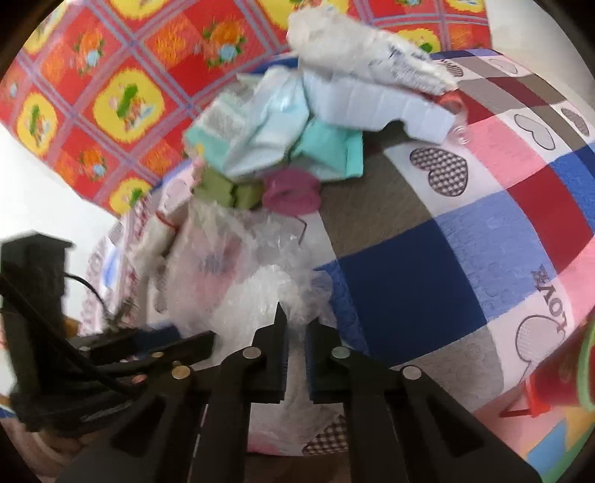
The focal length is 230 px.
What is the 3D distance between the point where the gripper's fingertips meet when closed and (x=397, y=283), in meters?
0.06

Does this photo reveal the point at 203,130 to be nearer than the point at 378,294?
No

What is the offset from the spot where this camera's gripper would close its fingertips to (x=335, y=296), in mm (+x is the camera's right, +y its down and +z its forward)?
(23, -6, 16)

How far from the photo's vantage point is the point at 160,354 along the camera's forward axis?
0.366 feet

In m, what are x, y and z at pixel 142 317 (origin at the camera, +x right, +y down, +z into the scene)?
(-0.191, 0.084, 0.224)

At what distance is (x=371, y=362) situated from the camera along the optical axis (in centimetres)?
7.3

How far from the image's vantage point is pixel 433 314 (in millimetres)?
114

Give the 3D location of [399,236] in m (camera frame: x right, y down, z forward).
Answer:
(0.068, -0.009, 0.143)

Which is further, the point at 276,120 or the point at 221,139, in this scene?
the point at 221,139

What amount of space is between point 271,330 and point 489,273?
0.13m

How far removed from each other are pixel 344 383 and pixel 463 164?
0.18m

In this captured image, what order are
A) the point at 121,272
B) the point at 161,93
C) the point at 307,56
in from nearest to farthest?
the point at 307,56, the point at 161,93, the point at 121,272

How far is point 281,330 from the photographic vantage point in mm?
93

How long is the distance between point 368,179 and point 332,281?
0.09 meters

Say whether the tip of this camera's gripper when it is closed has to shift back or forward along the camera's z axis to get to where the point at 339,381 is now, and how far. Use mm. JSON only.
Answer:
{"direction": "back", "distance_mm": 63}

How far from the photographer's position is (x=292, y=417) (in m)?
0.12

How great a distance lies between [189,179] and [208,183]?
5.63 inches

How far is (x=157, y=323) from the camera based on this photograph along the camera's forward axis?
0.21 meters

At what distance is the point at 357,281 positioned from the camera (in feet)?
0.47

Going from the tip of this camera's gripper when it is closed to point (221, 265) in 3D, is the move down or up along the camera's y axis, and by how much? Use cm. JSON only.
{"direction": "up", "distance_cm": 2.4}

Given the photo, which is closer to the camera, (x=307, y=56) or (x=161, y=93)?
(x=307, y=56)

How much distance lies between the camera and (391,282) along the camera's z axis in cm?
13.4

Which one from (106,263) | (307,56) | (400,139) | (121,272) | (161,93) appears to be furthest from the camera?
(106,263)

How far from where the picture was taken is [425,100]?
0.425 ft

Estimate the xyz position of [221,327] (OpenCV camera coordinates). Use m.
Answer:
(-0.055, 0.056, 0.151)

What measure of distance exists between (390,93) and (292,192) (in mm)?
102

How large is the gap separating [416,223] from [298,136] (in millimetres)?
97
